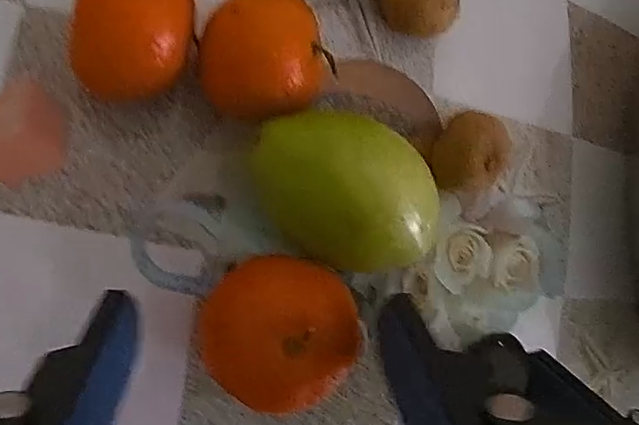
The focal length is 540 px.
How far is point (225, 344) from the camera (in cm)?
11.8
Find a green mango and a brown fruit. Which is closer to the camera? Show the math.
Green mango: at (347, 190), depth ≈ 12.2 cm
Brown fruit: at (420, 3), depth ≈ 15.2 cm
Depths: 12.2 < 15.2
Answer: green mango
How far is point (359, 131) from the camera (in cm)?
12.6
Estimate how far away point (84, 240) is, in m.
0.139
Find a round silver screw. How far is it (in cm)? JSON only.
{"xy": [508, 407], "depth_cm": 7.5}
